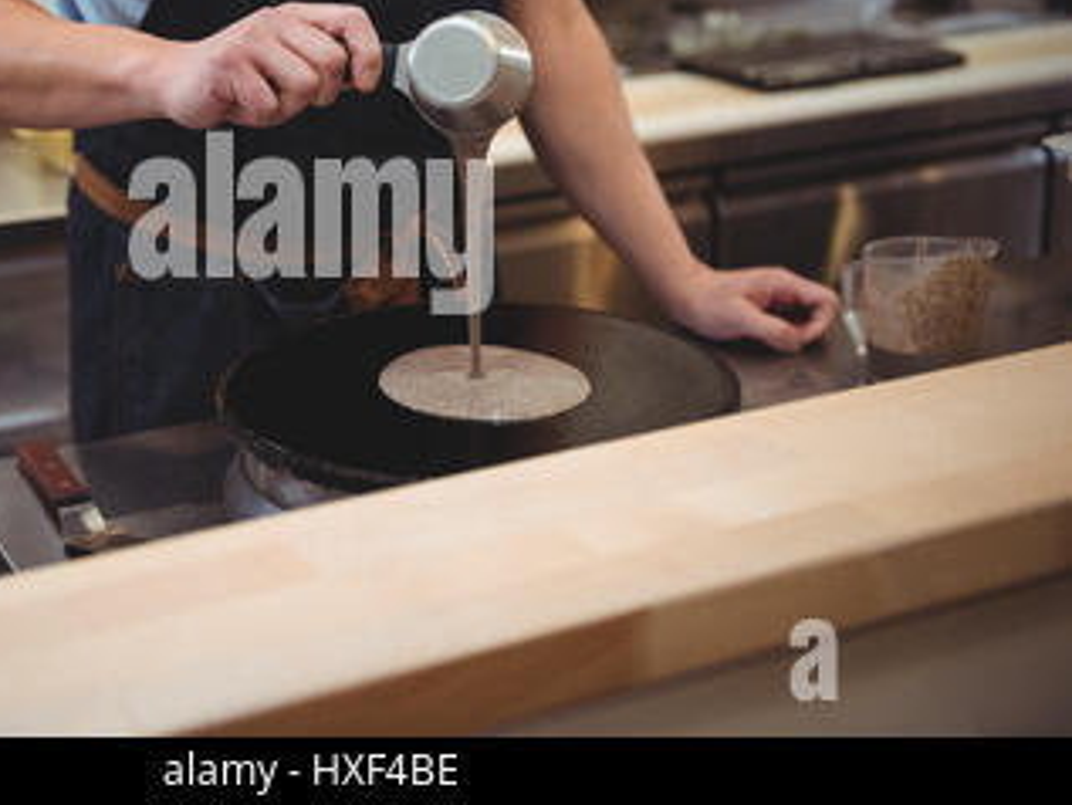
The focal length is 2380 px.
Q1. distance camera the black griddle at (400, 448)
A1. 1.81 meters

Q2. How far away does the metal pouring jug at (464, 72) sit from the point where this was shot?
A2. 1.77 meters

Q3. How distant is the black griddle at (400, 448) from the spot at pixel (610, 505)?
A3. 0.27 meters

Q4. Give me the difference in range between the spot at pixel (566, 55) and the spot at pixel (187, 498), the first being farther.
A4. 0.37 meters

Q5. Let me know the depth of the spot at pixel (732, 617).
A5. 1.51 meters

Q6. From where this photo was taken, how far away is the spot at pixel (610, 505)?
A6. 1.57 meters

